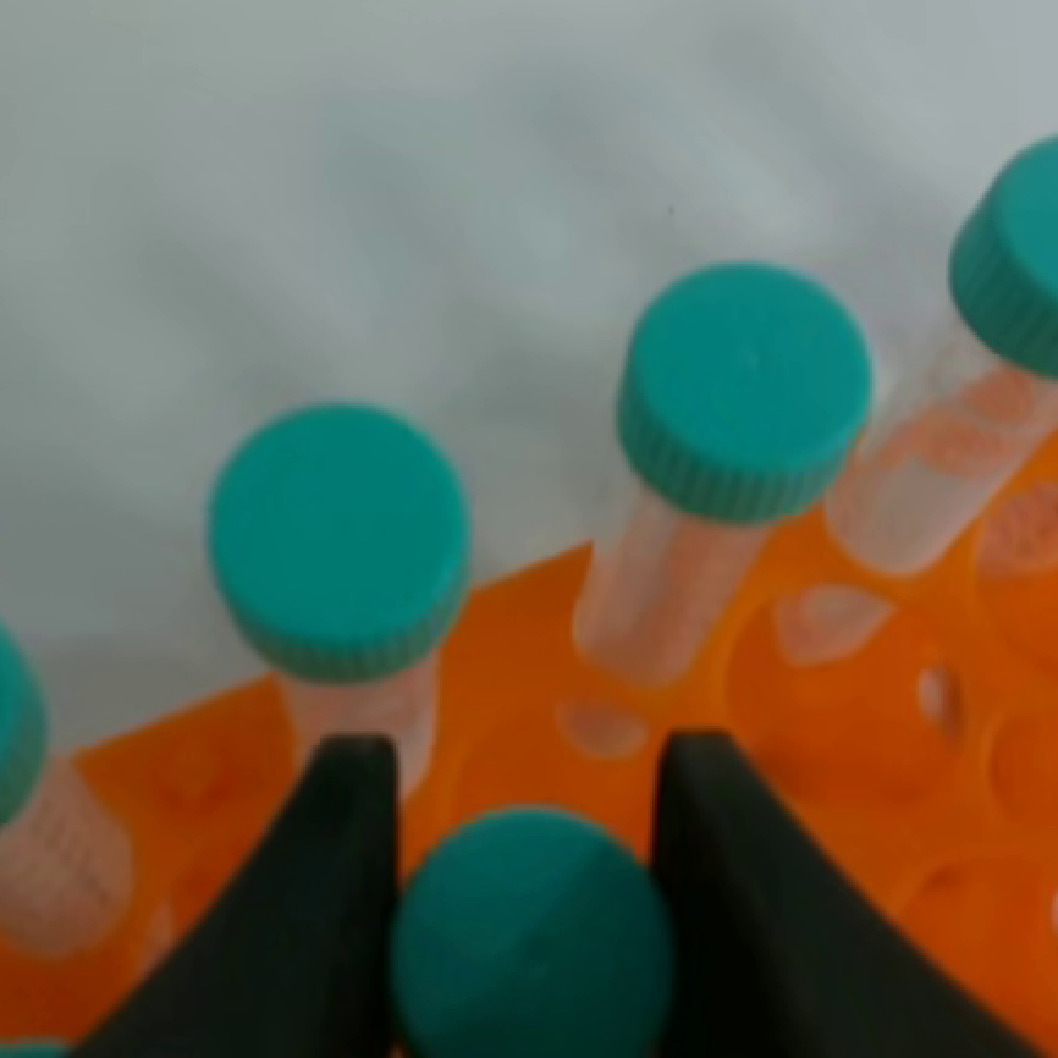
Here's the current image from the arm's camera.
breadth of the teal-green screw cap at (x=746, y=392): 2.3 cm
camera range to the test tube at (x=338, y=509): 13.5 cm
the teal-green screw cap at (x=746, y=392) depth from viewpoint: 14.2 cm
